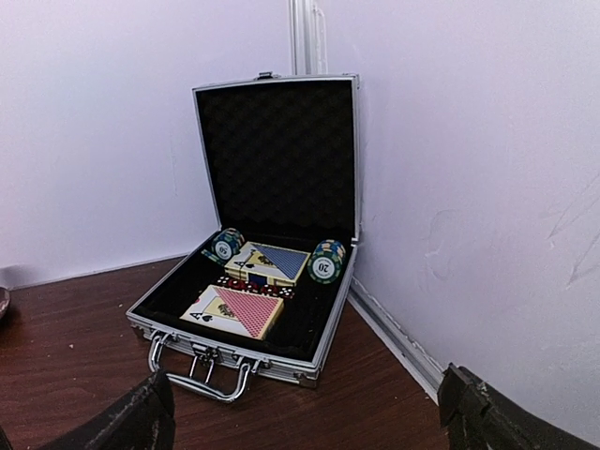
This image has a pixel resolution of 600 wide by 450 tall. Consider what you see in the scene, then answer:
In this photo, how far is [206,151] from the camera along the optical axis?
39.8cm

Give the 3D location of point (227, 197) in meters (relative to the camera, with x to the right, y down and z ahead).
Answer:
(-0.108, -0.035, 0.436)

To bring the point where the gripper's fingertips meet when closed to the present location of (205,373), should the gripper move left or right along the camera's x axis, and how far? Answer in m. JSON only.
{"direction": "left", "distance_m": 0.091}

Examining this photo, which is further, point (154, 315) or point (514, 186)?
point (154, 315)

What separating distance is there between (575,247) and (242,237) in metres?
0.38

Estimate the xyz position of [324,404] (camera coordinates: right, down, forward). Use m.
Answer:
(0.017, 0.149, 0.231)

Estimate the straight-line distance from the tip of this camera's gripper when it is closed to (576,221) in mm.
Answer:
188

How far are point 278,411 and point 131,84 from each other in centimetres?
42.7

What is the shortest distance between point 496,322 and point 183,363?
0.28m

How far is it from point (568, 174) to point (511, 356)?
153 mm

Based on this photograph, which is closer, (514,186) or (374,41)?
(514,186)

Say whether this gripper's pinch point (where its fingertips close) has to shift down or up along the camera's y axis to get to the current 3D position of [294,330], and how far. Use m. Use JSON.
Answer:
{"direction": "down", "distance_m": 0.047}

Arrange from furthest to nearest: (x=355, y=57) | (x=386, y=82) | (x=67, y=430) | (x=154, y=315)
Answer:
1. (x=355, y=57)
2. (x=386, y=82)
3. (x=154, y=315)
4. (x=67, y=430)

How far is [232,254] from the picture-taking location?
406 mm

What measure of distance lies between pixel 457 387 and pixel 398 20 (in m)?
0.31

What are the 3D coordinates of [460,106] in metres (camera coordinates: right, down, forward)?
(0.125, -0.093, 0.223)

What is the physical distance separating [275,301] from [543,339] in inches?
9.92

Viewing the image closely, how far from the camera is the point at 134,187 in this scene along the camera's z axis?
41.9cm

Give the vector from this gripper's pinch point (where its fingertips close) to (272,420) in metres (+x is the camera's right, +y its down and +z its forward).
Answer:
(-0.027, 0.102, 0.126)

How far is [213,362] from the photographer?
10.21 inches

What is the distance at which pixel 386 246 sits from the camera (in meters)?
0.37

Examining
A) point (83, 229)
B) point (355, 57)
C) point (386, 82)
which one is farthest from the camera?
point (83, 229)

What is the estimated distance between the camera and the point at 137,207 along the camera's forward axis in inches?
16.93

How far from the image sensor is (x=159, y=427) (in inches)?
3.10

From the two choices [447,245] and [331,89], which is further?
[331,89]

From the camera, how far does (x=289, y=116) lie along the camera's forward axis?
35.2cm

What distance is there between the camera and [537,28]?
0.448 ft
